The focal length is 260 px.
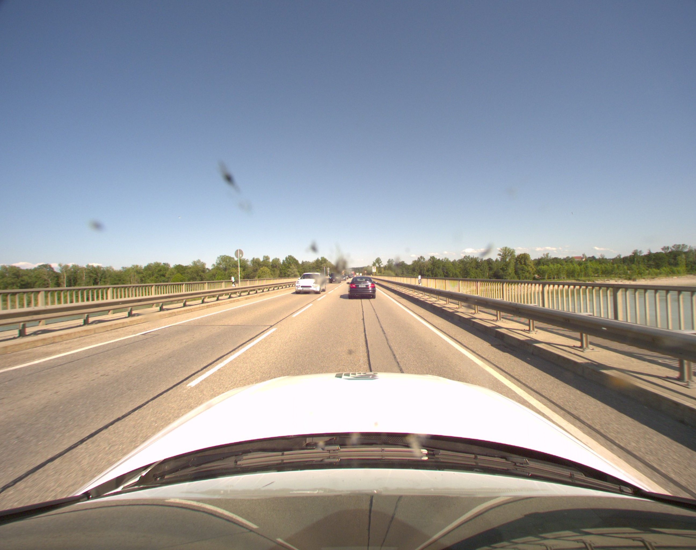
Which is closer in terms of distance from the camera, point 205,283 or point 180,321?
point 180,321

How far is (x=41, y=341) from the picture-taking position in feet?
18.3

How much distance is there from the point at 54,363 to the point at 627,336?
887 centimetres

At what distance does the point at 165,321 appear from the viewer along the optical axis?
28.0 feet

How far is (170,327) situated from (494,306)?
29.4 ft

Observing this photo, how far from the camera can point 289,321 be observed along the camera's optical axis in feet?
27.1

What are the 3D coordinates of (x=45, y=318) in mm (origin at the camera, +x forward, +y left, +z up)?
(5880, 6934, -1013)

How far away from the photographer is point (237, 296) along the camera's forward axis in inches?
632

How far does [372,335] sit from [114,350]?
549 cm

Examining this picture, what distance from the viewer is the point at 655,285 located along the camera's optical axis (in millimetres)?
4267

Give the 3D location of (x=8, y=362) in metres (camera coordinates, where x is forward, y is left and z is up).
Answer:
(4.51, 5.97, -1.53)

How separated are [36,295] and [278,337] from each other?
6.77m

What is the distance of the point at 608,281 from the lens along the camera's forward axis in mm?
5104

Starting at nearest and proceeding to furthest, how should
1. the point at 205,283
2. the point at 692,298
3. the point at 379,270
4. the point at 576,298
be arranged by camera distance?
the point at 692,298
the point at 576,298
the point at 205,283
the point at 379,270

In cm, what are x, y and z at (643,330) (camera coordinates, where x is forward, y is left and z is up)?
(309, -345, -67)

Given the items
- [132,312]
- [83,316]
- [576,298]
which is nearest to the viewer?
[576,298]

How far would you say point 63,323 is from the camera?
741cm

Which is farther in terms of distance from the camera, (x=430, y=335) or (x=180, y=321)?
(x=180, y=321)

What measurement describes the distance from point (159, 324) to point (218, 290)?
553 cm

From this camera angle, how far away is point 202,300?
551 inches

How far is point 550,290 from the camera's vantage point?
6.74 m

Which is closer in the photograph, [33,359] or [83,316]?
[33,359]

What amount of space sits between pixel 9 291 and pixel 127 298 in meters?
3.43
